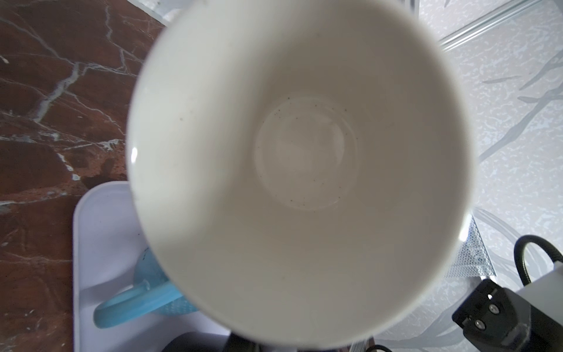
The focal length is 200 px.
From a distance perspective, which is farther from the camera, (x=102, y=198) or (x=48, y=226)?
(x=102, y=198)

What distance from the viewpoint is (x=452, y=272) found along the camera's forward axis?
1.909 feet

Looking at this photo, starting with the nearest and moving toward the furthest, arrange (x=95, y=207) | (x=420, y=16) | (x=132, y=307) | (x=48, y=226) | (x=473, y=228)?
(x=132, y=307) < (x=48, y=226) < (x=95, y=207) < (x=420, y=16) < (x=473, y=228)

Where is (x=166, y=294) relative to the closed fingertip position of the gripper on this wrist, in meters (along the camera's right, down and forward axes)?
(-0.089, 0.037, 0.062)

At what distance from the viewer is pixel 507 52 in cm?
55.6

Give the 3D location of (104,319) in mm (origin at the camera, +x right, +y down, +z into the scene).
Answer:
(-133, 102, 149)

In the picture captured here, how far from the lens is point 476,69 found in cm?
59.0

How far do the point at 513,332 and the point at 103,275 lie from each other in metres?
0.380

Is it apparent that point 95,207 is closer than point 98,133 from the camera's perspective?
Yes

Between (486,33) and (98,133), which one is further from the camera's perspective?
(486,33)

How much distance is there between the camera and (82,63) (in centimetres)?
22.6

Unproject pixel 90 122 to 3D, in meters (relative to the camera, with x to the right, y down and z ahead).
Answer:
(-0.208, -0.054, 0.216)

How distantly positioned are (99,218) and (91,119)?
104 millimetres

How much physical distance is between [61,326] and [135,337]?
0.059 m

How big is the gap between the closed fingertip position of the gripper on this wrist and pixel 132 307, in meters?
0.132

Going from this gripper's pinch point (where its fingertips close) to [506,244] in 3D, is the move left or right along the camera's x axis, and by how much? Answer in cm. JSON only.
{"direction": "right", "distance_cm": 62.1}

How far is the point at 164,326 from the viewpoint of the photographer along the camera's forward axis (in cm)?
21.4

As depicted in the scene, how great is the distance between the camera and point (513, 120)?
54.5 cm

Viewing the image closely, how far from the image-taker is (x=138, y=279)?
198 mm

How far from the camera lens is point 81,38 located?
23.2 centimetres

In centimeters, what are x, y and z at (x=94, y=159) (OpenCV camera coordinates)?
(-19.8, -1.6, 21.0)

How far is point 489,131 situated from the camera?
57.0cm

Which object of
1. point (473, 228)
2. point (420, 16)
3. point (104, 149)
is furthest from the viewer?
point (473, 228)

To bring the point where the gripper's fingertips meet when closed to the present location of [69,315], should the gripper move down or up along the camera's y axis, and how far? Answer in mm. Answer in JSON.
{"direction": "down", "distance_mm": 60}

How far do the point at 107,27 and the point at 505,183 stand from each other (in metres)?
0.923

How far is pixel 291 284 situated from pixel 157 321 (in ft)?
0.740

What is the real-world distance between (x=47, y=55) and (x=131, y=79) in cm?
7.5
